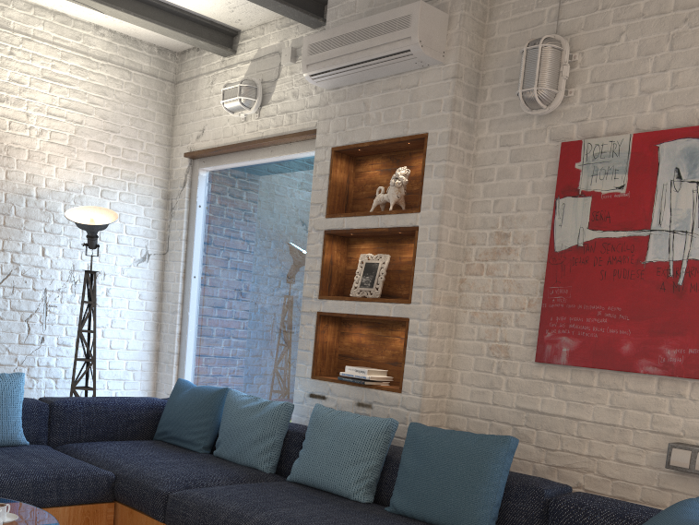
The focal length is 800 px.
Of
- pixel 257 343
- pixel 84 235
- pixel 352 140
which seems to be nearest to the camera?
pixel 352 140

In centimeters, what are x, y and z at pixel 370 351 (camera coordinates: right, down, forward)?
(11, 48, 437)

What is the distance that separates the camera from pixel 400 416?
3920 mm

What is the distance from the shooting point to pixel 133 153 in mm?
5869

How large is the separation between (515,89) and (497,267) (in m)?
0.80

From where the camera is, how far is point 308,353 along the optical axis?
4.47 m

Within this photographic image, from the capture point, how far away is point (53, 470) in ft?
11.9

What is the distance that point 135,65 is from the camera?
590cm

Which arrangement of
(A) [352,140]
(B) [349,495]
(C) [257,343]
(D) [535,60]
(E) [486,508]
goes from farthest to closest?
(C) [257,343]
(A) [352,140]
(D) [535,60]
(B) [349,495]
(E) [486,508]

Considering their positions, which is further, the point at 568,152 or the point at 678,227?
the point at 568,152

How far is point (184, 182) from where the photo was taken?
19.4 ft

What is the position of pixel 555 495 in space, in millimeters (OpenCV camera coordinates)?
(802, 890, 3028)

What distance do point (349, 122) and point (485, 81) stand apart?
767 millimetres

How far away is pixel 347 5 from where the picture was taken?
458 centimetres

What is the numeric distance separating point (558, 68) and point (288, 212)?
2035 millimetres

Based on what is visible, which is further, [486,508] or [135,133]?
[135,133]

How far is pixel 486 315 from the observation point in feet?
12.6

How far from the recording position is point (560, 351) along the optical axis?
3503mm

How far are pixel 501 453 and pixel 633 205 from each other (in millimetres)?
1145

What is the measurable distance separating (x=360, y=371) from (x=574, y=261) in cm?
124

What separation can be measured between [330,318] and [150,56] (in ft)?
8.58

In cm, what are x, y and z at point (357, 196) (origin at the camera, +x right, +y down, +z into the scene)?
(4, -35, 460)
